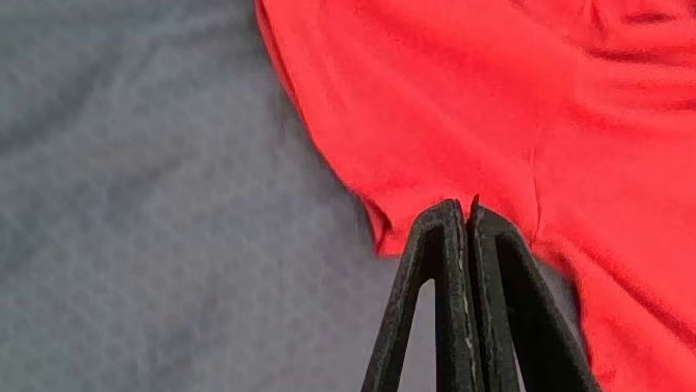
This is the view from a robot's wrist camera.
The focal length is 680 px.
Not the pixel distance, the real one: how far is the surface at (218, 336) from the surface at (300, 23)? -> 11.7 centimeters
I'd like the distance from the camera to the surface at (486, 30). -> 27.3 centimeters
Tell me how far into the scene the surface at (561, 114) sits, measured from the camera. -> 28.4 centimeters
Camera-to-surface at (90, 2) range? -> 25.3 centimeters
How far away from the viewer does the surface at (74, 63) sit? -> 24.9 centimeters
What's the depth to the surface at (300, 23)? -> 25.7 centimeters
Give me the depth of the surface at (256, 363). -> 24.3 centimeters
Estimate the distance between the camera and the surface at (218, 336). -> 24.1 centimeters
